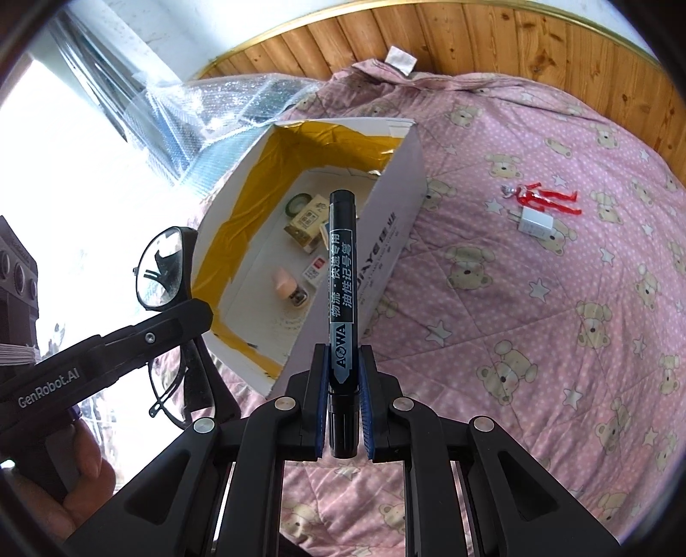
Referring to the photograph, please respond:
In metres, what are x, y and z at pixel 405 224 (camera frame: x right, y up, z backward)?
(0.078, 0.071, -0.302)

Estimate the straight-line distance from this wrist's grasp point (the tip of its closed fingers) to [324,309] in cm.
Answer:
8.2

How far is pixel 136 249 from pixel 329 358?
923mm

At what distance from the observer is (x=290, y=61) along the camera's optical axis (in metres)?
0.527

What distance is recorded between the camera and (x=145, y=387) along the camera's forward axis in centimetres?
42.3

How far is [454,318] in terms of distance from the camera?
268mm

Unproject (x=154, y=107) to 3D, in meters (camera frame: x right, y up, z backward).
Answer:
(-0.697, 0.665, -0.639)

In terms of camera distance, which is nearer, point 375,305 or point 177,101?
point 375,305

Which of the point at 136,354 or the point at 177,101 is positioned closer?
the point at 136,354

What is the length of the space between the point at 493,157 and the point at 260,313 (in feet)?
1.382

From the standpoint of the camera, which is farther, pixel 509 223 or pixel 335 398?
pixel 509 223

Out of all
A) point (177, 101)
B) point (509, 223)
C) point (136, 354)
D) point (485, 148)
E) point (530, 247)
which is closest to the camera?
point (136, 354)

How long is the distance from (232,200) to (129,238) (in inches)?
31.33

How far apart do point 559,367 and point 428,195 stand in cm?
27.6

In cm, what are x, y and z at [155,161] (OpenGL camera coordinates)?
(-69.7, 46.3, -74.0)

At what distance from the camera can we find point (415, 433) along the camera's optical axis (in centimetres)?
6.5

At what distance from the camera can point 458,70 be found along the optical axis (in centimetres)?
35.5

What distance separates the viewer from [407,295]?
0.298 meters

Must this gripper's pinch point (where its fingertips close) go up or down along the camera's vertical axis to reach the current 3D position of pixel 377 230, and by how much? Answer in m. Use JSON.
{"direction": "up", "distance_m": 0.086}

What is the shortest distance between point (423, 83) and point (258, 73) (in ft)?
1.792

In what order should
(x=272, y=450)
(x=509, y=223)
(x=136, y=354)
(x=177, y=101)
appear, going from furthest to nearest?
(x=177, y=101)
(x=509, y=223)
(x=136, y=354)
(x=272, y=450)

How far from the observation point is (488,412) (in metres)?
0.214

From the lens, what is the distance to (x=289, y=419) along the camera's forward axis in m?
0.074

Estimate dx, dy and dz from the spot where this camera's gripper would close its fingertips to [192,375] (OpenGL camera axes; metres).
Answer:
(-0.090, -0.019, -0.005)

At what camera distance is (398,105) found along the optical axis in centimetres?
42.9

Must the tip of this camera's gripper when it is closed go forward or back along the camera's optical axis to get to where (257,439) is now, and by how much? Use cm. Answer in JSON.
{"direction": "back", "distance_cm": 6.8}

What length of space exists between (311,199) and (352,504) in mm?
407
